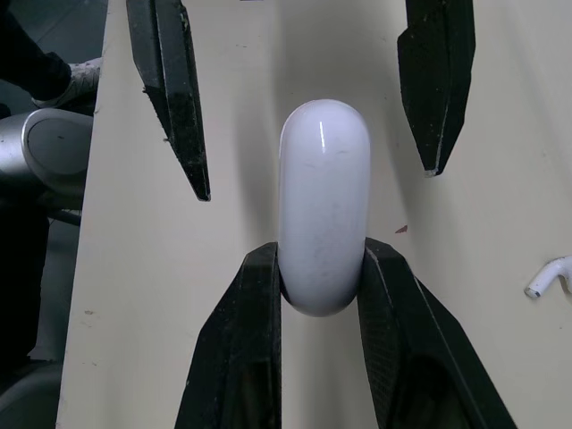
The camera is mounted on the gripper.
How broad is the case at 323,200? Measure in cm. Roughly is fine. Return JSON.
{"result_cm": 2}
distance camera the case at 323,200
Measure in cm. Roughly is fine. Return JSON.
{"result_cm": 7}
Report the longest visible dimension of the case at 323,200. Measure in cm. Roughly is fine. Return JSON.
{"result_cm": 5}
